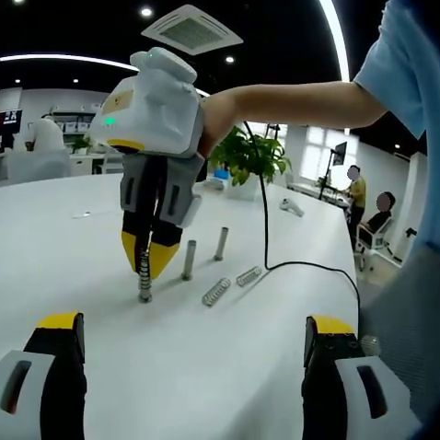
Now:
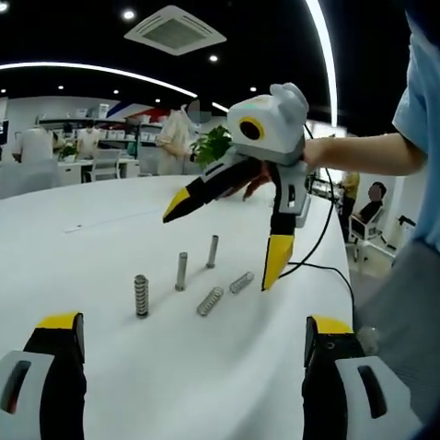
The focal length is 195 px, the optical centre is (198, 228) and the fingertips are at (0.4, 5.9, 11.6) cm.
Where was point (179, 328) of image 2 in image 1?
[183, 318]
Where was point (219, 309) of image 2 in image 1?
[224, 301]
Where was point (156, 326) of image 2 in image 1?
[160, 314]
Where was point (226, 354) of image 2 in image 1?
[230, 347]
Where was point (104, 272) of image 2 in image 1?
[110, 258]
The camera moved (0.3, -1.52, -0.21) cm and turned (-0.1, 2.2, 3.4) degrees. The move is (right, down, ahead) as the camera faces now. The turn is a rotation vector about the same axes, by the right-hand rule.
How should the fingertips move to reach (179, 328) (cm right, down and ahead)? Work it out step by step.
Match in image 1: (183, 318)
Lens distortion: too large to triangulate
Estimated depth ≈ 20.5 cm
Right of the camera ≈ -2.3 cm
Down from the camera ≈ 11.5 cm
From the fingertips = (right, down, depth) − fingertips = (-2.3, 11.5, 20.5) − (0.4, 5.9, 11.6) = (-2.7, 5.6, 8.9) cm
If I closed now, would that point be between the fingertips? no
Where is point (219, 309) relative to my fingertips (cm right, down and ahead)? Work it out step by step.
Match in image 1: (224, 301)
Lens distortion: too large to triangulate
Estimated depth ≈ 24.1 cm
Right of the camera ≈ 2.7 cm
Down from the camera ≈ 10.7 cm
From the fingertips = (right, down, depth) − fingertips = (2.7, 10.7, 24.1) − (0.4, 5.9, 11.6) = (2.3, 4.8, 12.5) cm
If I closed now, would that point be between the fingertips? no
